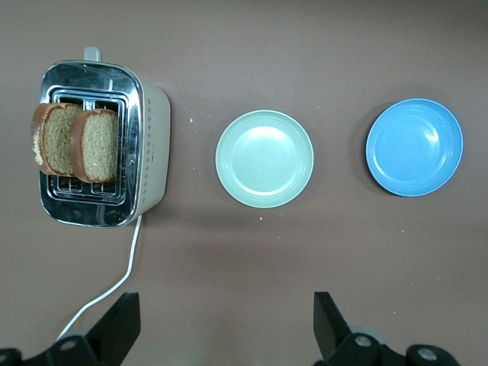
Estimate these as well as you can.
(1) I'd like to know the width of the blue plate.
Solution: 19.3 cm
